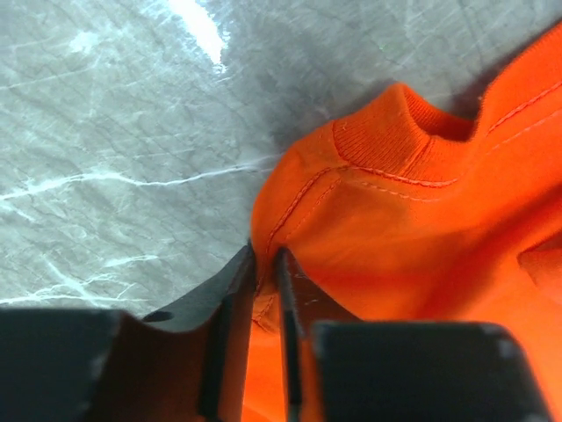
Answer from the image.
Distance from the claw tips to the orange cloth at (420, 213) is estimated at 6.5 centimetres.
